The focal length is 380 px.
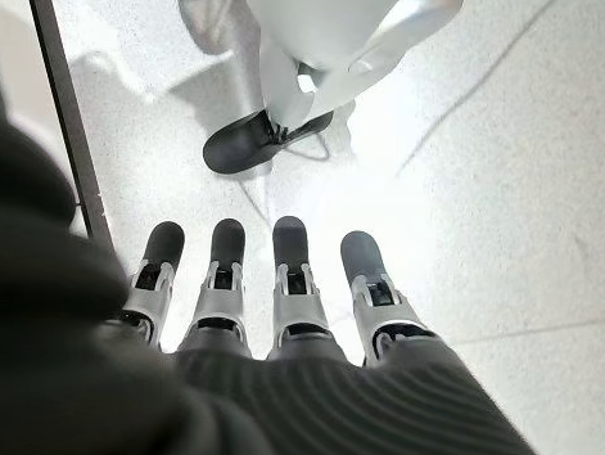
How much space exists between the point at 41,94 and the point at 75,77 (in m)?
0.11

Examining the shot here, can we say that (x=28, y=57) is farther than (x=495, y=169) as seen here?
No

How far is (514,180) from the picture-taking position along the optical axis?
0.51 meters

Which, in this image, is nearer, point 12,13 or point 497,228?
point 12,13

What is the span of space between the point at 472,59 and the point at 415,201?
0.574 feet

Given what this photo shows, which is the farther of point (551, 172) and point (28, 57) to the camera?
point (551, 172)

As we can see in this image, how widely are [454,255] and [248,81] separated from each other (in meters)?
0.34

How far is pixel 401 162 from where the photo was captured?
0.51m

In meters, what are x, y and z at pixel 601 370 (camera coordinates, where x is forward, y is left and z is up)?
(0.524, -0.355, -0.174)

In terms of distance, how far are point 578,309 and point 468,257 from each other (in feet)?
0.45

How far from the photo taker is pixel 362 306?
0.11 m

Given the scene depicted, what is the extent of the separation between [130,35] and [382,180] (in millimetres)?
388

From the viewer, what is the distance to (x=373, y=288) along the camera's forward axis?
113 millimetres

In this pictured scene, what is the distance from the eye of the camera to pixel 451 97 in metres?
0.51

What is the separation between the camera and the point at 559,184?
1.679 ft

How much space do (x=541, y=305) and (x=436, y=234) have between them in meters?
0.15

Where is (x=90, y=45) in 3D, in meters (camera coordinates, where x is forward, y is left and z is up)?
(0.491, 0.290, 0.252)

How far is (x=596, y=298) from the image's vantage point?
20.45 inches

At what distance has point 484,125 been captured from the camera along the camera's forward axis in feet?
1.67

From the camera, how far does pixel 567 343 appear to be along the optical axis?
20.56 inches

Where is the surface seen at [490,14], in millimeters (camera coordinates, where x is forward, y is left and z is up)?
(500, -213, 247)
